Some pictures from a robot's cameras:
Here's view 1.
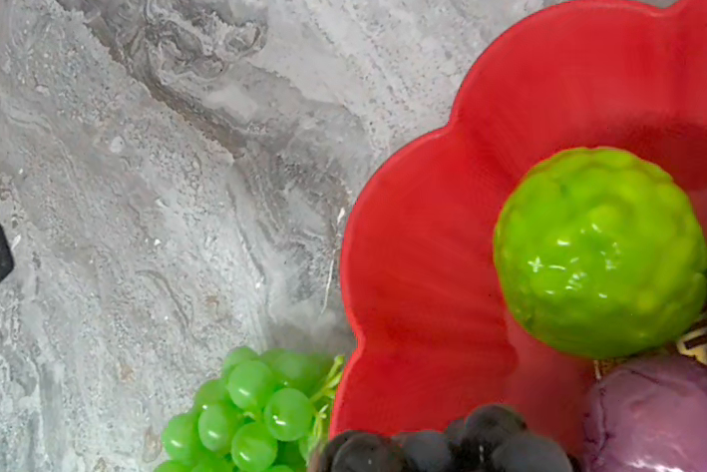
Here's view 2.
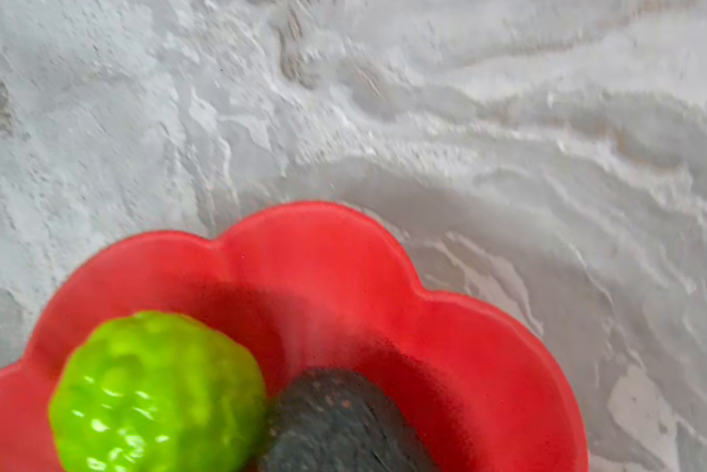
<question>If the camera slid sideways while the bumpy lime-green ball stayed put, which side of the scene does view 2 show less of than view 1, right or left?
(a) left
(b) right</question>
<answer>(a)</answer>
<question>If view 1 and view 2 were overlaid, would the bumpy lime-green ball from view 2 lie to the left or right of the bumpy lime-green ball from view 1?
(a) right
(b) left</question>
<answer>(b)</answer>
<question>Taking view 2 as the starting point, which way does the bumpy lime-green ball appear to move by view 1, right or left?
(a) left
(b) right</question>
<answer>(b)</answer>
